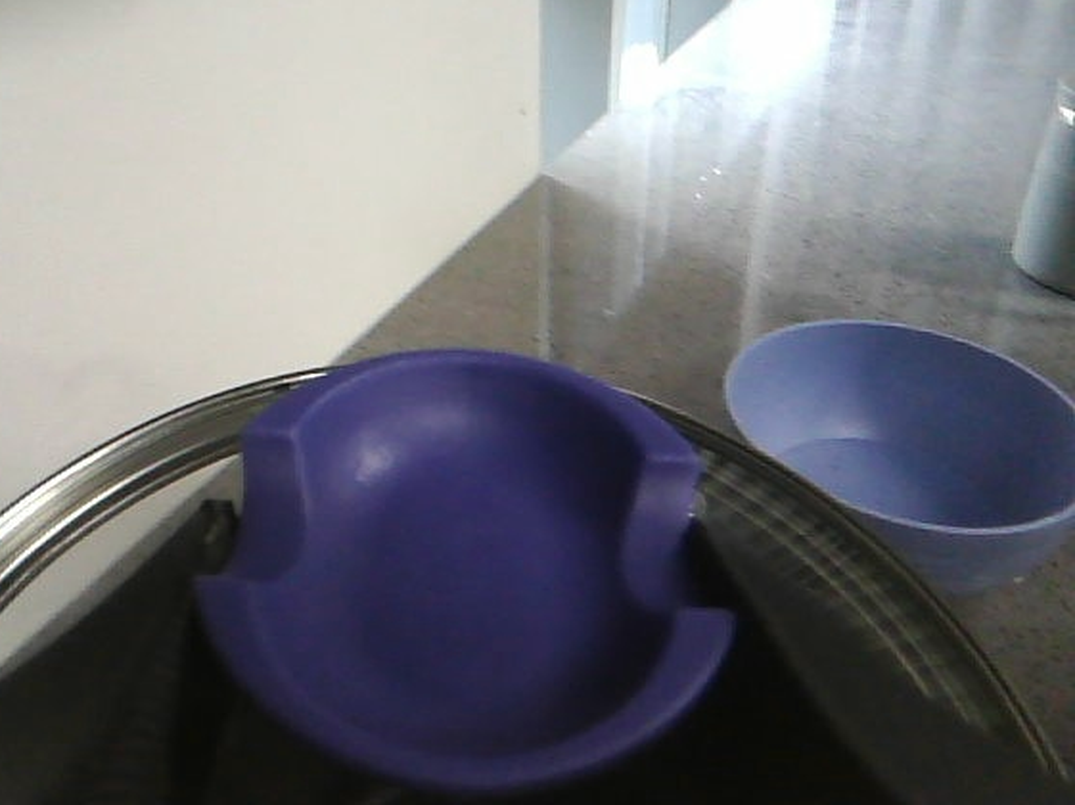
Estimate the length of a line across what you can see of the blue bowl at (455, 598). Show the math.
True size ≈ 5.5 cm
Opposite edges: (246, 503), (727, 647)
Apparent size = sqrt((727 - 246)^2 + (647 - 503)^2) = 502 px
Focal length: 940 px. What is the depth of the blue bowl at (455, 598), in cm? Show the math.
Distance from the camera = focal length * true size / apparent size = 940 * 5.5 / 502 = 10.3 cm
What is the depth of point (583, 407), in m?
0.124
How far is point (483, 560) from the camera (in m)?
0.114
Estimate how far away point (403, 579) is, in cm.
11.2
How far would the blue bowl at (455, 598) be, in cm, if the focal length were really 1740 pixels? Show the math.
Distance from the camera = focal length * true size / apparent size = 1740 * 5.5 / 502 = 19.1 cm
